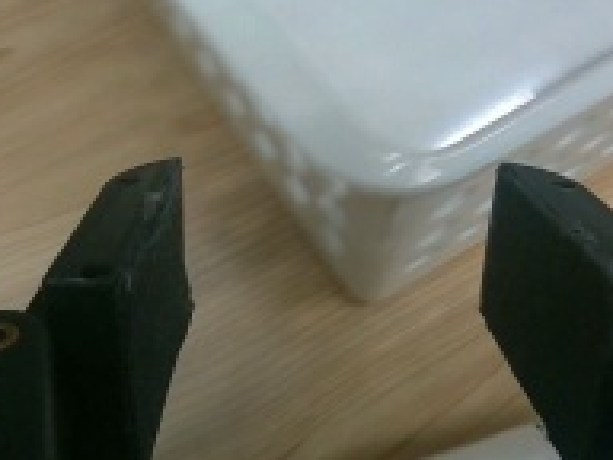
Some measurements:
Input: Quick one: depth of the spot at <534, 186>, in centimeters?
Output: 9.7
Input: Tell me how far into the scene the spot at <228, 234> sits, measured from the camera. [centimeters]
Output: 18.5
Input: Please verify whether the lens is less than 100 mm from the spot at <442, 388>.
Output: no
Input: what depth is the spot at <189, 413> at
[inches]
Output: 6.5
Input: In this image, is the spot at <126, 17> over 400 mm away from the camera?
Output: no
